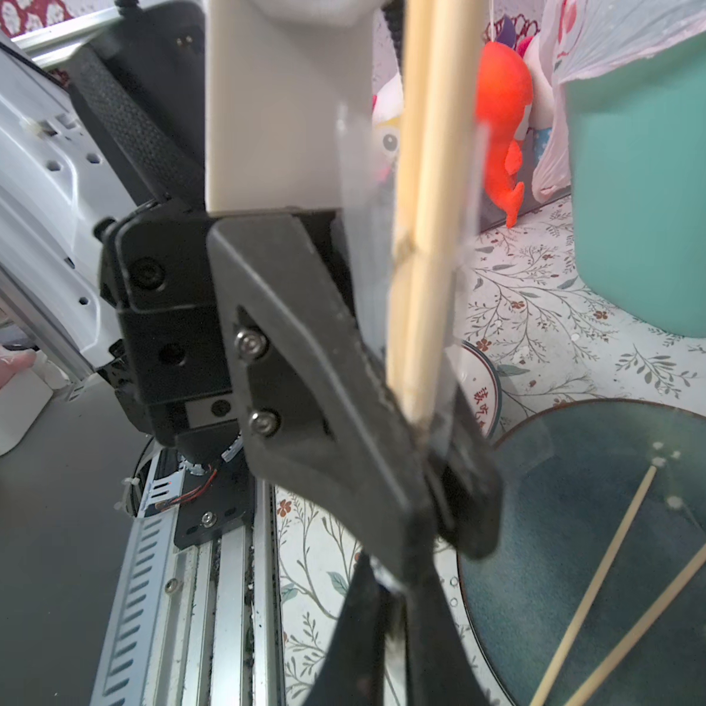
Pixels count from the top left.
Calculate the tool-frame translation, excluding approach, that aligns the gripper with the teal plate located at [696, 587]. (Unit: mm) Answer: 170 mm right, then 127 mm down
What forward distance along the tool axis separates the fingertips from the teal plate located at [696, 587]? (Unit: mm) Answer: 82 mm
